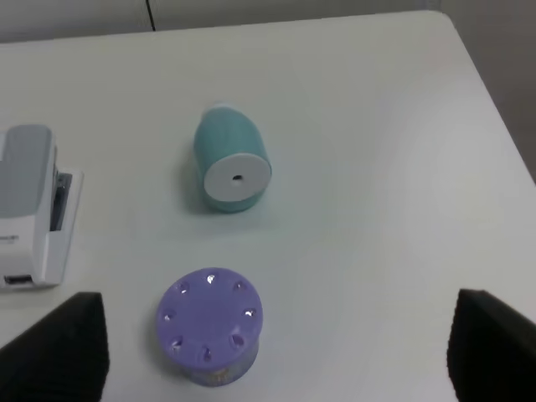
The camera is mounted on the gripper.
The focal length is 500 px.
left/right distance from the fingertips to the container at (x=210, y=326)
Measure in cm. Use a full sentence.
In the left-right direction, the container at (x=210, y=326) is displaced from the claw by 4.3 cm to the left.
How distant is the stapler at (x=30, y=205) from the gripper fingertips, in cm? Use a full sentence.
The separation between the fingertips and the stapler at (x=30, y=205) measures 34.8 cm.
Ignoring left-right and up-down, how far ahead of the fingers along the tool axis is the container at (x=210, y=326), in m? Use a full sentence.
Measured along the approach axis, the fingertips are short of the container at (x=210, y=326) by 0.194 m.
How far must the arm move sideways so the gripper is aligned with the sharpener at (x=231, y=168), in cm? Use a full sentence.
To line the gripper up with the sharpener at (x=231, y=168), it needs to move 3.2 cm to the left.
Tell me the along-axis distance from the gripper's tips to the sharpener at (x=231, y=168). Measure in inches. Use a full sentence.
Measured along the approach axis, the fingertips are short of the sharpener at (x=231, y=168) by 11.8 in.
